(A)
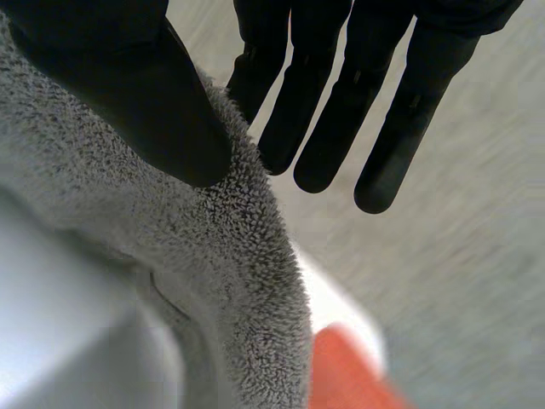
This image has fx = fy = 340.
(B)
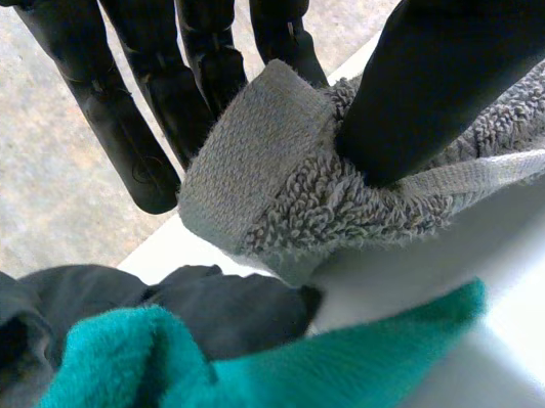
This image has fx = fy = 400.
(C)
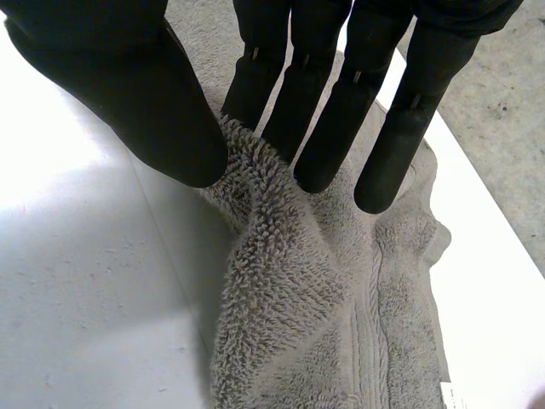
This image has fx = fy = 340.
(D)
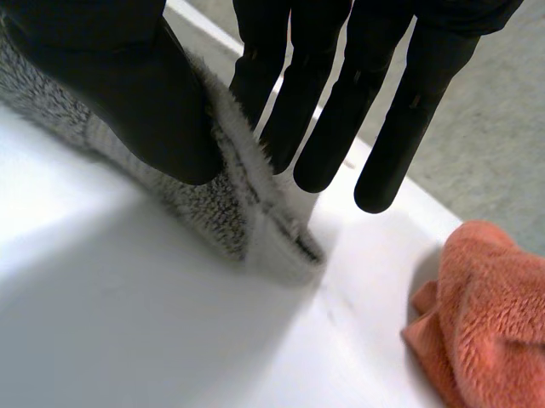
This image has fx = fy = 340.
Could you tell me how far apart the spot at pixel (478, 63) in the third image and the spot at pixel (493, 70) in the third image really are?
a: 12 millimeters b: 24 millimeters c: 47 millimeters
b
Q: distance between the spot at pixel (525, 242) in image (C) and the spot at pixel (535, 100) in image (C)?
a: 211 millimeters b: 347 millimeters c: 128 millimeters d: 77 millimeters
a
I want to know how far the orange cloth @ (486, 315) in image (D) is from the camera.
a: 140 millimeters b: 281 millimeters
a
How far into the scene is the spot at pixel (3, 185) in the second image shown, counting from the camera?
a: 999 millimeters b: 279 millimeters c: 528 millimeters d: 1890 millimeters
c
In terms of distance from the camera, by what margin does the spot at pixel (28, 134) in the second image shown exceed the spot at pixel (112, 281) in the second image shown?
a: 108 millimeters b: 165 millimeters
b
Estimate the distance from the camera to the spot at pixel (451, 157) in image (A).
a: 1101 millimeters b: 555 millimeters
b
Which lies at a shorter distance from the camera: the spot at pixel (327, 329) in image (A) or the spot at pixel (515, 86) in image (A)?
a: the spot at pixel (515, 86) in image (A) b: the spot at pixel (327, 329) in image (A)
b
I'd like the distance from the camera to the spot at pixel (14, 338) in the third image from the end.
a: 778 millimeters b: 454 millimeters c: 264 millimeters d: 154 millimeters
d
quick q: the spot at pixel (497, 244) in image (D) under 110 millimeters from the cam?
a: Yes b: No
b
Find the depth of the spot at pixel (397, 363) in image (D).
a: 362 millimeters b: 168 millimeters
b
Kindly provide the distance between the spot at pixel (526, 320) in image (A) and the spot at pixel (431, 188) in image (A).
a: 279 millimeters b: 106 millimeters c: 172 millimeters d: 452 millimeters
a
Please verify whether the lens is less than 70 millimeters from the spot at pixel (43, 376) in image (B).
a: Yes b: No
b
